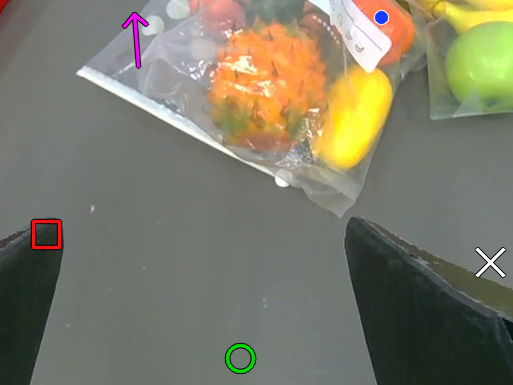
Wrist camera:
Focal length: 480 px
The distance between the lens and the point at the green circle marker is 392 millimetres.
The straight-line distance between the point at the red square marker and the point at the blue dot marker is 373 millimetres.
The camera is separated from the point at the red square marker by 129 millimetres.
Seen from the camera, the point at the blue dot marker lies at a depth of 418 millimetres.
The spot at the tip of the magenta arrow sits 534 millimetres from the camera.
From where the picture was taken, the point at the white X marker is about 423 millimetres away.
